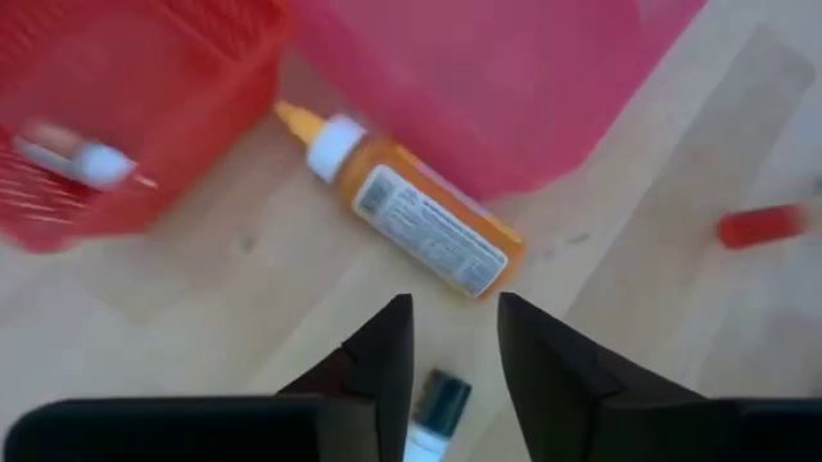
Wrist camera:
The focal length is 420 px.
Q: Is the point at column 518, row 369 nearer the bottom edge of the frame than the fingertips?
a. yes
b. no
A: a
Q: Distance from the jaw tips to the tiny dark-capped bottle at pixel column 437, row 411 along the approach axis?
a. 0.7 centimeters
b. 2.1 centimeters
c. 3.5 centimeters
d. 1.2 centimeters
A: c
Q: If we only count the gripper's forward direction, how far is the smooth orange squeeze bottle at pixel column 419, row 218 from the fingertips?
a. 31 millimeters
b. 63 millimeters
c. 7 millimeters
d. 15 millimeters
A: b
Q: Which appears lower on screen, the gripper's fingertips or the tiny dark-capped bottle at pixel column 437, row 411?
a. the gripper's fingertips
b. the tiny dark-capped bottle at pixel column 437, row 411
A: b
